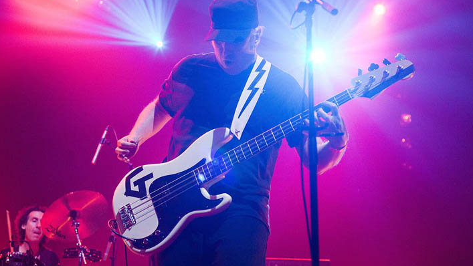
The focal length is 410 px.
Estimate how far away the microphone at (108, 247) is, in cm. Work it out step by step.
Opposite edges: (113, 233), (104, 261)
Real size across the view ~ 32.4 cm
Size in the image = sqrt((113 - 104)**2 + (261 - 233)**2) = 29 px
Depth = focal length * real size / size in the image = 410 * 32.4 / 29 = 458.1 cm
